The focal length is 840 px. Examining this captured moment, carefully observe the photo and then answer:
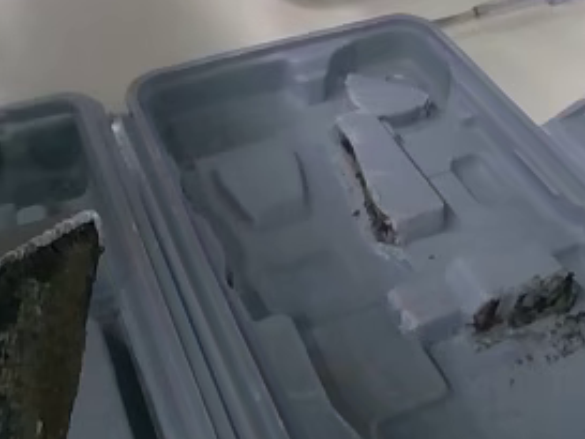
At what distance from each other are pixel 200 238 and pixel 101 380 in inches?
1.96

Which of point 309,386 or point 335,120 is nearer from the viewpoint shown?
point 309,386

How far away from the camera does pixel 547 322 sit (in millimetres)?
223

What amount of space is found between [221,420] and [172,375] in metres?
0.018

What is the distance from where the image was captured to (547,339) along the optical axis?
0.717ft

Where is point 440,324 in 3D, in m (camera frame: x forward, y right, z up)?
(0.220, 0.038, -0.027)

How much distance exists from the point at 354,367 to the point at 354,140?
0.280 ft

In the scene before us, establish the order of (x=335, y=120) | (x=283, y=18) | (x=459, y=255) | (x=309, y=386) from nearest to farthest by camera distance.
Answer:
(x=309, y=386), (x=459, y=255), (x=335, y=120), (x=283, y=18)

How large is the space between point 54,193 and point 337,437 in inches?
4.85

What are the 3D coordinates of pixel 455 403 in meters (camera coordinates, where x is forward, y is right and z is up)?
(0.205, 0.039, -0.045)

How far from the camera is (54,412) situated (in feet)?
0.276

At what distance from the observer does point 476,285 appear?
0.223m

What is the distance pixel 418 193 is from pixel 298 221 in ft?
0.120

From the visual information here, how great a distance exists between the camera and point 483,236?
24.0 centimetres

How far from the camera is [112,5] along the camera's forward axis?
0.359 m

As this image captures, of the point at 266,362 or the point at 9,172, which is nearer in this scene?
the point at 266,362

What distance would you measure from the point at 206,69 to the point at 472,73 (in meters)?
0.091

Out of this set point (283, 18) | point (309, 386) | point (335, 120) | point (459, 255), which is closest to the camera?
point (309, 386)

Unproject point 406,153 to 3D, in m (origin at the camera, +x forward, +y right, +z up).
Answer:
(0.268, 0.036, 0.021)

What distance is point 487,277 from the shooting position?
22.5cm

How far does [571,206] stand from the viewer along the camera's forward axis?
245 millimetres

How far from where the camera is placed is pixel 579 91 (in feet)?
0.989

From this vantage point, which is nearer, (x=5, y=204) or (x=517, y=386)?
(x=517, y=386)
